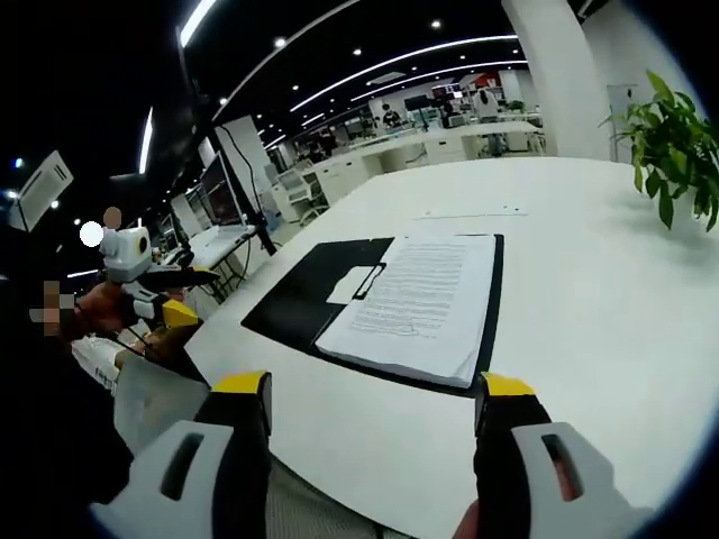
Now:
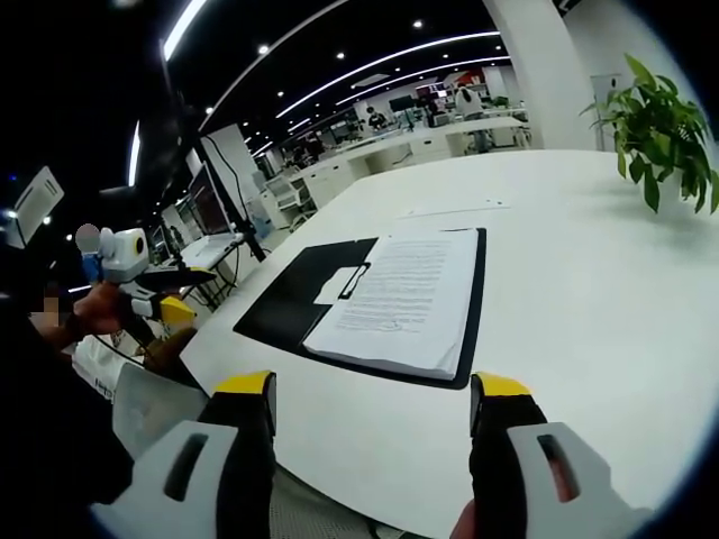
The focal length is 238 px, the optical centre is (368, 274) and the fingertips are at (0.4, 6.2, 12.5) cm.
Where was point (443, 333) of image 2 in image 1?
[460, 340]
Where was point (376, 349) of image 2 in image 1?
[392, 353]
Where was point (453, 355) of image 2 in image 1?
[470, 363]
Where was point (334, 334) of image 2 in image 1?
[347, 335]
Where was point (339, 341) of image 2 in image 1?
[353, 343]
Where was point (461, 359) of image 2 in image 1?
[477, 367]
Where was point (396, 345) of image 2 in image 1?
[412, 350]
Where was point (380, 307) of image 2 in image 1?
[396, 309]
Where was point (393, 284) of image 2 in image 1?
[410, 287]
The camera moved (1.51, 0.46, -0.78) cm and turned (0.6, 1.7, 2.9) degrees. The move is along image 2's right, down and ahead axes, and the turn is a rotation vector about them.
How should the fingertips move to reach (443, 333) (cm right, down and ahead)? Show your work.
Match in image 1: (460, 340)
Lens distortion: too large to triangulate
Depth ≈ 26.2 cm
Right of the camera ≈ 8.7 cm
Down from the camera ≈ 6.8 cm
Offset = (right, down, depth) - fingertips = (8.7, 6.8, 26.2) - (0.4, 6.2, 12.5) = (8.3, 0.6, 13.7) cm
Between the fingers? no
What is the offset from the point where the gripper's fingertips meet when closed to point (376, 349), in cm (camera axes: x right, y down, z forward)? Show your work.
Match in image 1: (392, 353)
Lens distortion: small
Corrected for the turn = (392, 353) rotated by (-0.6, -1.7, -2.9) degrees = (389, 354)
Parallax in x = 389 - 376 = 13 px
Pixels from centre = 389 - 368 = 21 px
Depth = (focal length * move right - pixels from centre * move ahead) / parallax = (238 * 1.51 - 21 * (-0.78)) / 13 = (359.38 - (-16.38)) / 13 = 375.76 / 13 = 28.9 cm
Right of the camera ≈ 1.1 cm
Down from the camera ≈ 9.4 cm
Offset = (right, down, depth) - fingertips = (1.1, 9.4, 28.9) - (0.4, 6.2, 12.5) = (0.7, 3.2, 16.4) cm
Between the fingers? no
